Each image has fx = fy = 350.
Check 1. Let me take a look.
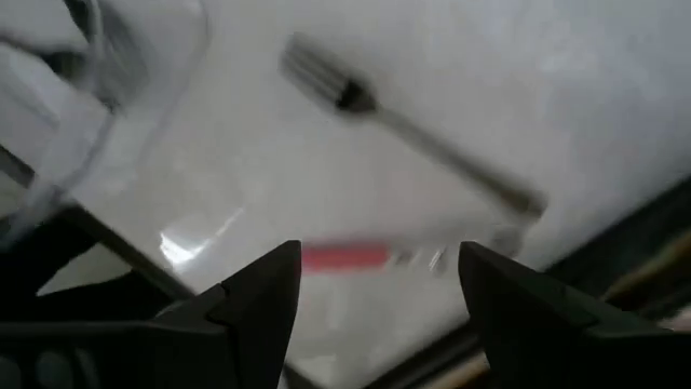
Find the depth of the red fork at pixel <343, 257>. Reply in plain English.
Somewhere near 0.264 meters.
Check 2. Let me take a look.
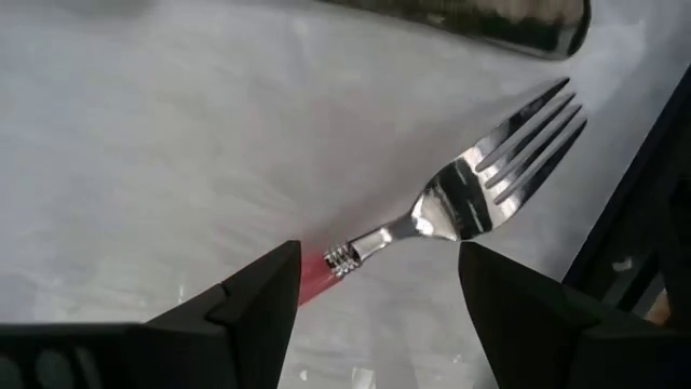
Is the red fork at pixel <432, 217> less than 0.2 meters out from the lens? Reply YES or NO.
YES
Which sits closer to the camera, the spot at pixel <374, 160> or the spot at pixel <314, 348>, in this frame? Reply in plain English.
That would be the spot at pixel <374, 160>.
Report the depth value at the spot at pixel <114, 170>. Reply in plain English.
0.114 meters from the camera.
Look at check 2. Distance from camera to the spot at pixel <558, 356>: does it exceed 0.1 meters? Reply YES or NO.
NO
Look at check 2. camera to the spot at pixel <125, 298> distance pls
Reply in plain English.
Close to 0.129 meters.
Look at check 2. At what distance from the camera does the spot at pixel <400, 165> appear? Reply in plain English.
Close to 0.115 meters.
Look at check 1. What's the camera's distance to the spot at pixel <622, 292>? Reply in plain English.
Its depth is about 0.228 meters.
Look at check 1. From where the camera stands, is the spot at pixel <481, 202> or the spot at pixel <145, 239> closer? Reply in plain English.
the spot at pixel <481, 202>
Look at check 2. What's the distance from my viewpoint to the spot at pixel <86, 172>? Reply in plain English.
Looks like 0.114 meters.
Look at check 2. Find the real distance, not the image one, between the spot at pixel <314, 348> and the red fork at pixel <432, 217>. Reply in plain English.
0.070 meters
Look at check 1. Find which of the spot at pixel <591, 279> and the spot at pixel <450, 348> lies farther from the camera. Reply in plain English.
The spot at pixel <450, 348> is further away.
